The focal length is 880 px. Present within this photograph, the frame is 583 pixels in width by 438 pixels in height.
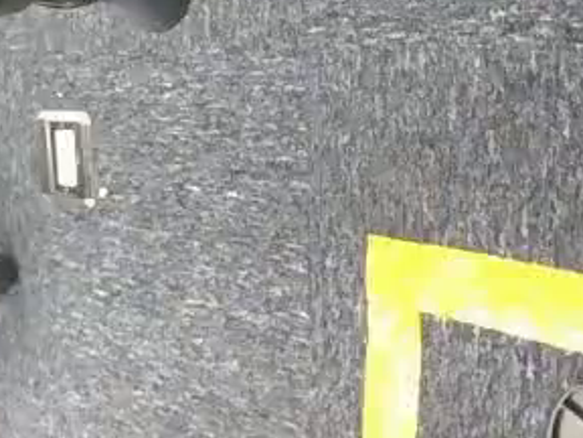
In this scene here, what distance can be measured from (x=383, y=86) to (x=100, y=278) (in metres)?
0.32

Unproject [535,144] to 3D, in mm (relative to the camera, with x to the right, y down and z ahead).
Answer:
(130, -40, 467)

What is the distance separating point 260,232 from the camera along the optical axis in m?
0.60

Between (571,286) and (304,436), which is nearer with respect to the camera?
(571,286)

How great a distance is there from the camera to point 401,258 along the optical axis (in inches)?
20.88

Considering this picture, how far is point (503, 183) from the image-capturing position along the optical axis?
48.1 cm

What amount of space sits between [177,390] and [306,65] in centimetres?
27.8

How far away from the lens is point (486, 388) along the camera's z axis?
1.655 feet

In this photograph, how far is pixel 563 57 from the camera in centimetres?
45.2

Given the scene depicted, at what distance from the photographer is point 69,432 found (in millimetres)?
776

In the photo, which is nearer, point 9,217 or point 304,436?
point 304,436

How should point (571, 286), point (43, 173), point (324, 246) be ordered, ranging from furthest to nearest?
point (43, 173) > point (324, 246) > point (571, 286)

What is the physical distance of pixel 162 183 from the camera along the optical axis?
66.1 centimetres

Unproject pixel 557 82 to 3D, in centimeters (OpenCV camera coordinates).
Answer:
(13.9, -7.1, 45.5)

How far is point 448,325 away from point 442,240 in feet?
0.17

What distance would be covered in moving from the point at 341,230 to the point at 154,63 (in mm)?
202

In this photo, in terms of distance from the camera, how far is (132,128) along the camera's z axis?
67.6 centimetres

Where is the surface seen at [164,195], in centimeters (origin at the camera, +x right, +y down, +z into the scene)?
(-9.5, -1.8, 66.2)

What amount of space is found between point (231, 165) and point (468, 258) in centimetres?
19.2

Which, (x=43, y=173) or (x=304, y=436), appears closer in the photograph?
(x=304, y=436)

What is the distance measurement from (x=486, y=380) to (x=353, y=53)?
210 mm

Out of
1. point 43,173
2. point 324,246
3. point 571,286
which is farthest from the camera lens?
point 43,173

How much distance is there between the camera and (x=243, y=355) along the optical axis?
630 millimetres
